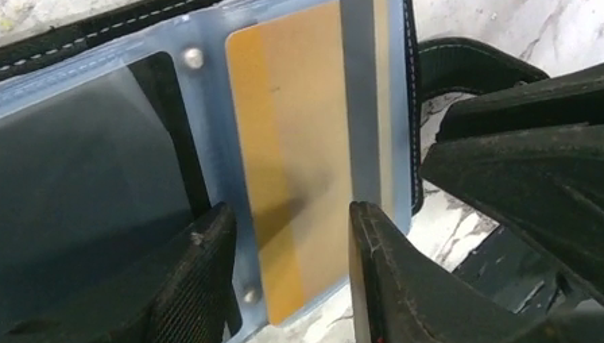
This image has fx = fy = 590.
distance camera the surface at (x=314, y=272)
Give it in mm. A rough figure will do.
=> 178 millimeters
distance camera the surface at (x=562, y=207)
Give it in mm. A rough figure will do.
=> 157 millimeters
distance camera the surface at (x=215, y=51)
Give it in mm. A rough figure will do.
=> 130 millimeters
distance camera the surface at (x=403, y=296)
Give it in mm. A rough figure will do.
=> 85 millimeters
